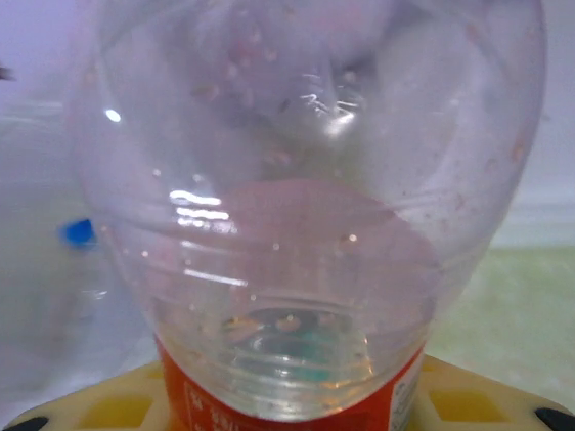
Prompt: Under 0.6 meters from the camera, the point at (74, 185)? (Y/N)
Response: Y

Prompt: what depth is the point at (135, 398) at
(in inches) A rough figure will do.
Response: 3 inches

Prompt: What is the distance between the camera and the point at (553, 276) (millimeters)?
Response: 379 millimeters

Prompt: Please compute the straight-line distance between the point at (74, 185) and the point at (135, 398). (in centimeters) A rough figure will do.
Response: 34 centimeters

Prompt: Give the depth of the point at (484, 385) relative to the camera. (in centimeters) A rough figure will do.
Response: 7 centimeters

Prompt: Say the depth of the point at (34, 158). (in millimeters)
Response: 341 millimeters

